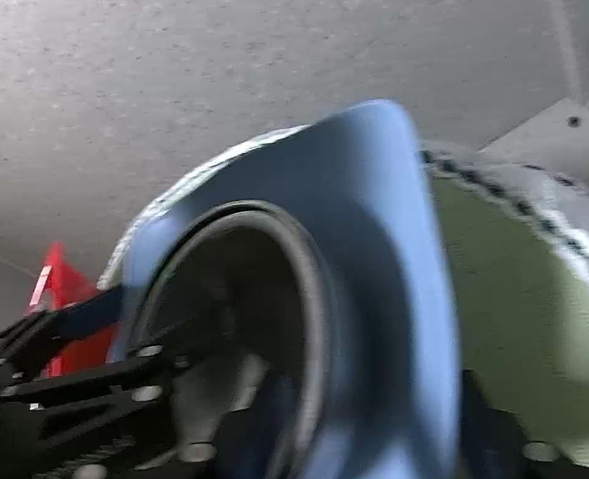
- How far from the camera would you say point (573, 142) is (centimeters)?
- roughly 95.3 cm
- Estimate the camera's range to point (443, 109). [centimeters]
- roughly 104.4 cm
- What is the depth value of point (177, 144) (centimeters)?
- roughly 97.8 cm
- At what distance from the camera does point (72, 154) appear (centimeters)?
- roughly 91.4 cm
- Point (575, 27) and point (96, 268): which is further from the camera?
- point (96, 268)
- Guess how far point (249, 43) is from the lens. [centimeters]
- roughly 81.8 cm
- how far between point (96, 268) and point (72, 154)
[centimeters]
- roughly 44.1 cm
